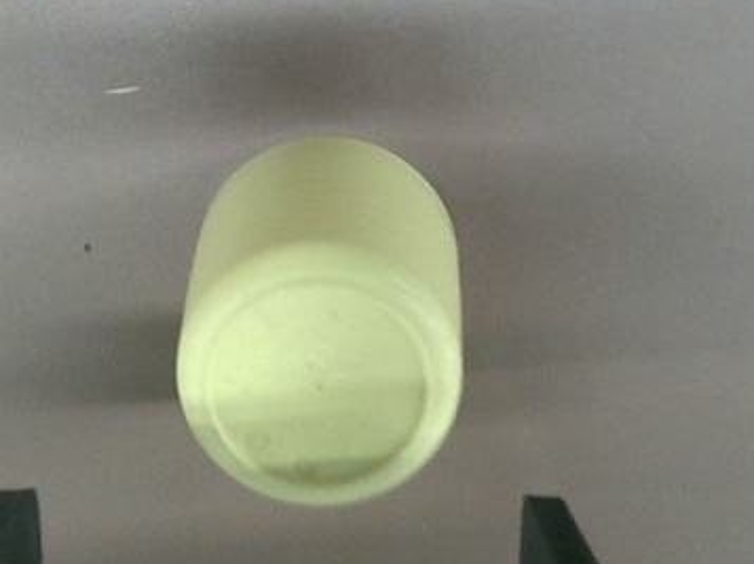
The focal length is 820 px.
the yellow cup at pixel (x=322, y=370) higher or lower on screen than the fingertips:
Higher.
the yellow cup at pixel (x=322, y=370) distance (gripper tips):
32 mm.
